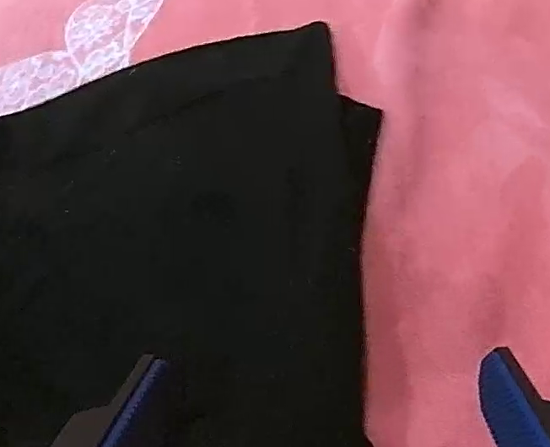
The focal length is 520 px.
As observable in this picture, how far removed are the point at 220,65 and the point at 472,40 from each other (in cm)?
16.4

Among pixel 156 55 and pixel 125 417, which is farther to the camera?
pixel 156 55

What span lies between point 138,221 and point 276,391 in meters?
0.111

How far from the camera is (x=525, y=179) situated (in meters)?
0.246

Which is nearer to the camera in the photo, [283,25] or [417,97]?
[417,97]

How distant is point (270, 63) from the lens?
299 millimetres

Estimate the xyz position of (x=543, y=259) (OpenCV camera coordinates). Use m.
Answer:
(0.126, 0.017, 0.221)

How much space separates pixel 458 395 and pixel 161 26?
0.323 metres

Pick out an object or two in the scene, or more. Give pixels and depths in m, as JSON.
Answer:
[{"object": "small black garment", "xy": [123, 262], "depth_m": 0.246}]

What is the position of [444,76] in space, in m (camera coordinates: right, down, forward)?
(0.099, -0.087, 0.286)

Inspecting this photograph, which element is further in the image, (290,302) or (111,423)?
(290,302)

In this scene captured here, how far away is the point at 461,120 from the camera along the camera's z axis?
267 millimetres

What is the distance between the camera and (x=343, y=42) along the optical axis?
1.033 feet

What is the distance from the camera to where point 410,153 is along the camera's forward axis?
0.816ft

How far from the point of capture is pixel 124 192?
265 mm

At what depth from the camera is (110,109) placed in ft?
1.006

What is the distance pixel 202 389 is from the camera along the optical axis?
0.208 metres

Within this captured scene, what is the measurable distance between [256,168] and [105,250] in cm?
8.7
